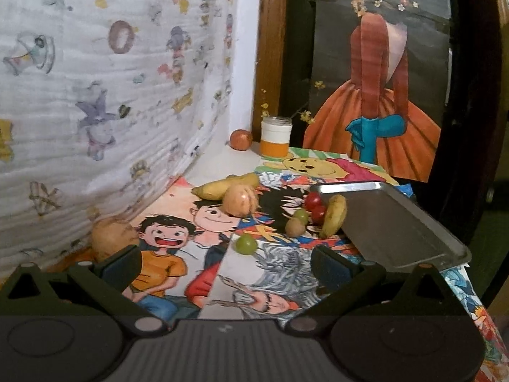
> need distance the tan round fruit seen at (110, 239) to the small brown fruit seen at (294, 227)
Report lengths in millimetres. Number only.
234
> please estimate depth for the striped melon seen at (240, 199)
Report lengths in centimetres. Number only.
38.0
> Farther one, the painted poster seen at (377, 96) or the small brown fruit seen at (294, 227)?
painted poster
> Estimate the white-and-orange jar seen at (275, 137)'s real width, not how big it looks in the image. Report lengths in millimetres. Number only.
79
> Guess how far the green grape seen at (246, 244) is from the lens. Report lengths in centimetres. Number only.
30.8
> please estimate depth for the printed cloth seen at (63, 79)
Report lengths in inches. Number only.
6.6
